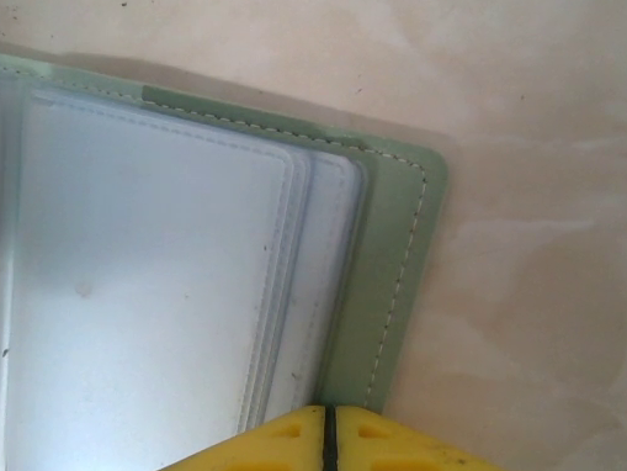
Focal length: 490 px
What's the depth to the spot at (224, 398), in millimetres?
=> 92mm
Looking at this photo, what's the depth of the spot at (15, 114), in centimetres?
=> 10.2cm
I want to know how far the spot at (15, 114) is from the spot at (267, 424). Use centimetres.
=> 8.1cm
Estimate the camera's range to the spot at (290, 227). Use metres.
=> 0.083m
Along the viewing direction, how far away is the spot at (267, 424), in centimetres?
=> 8.1cm
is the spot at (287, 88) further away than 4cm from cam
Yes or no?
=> Yes
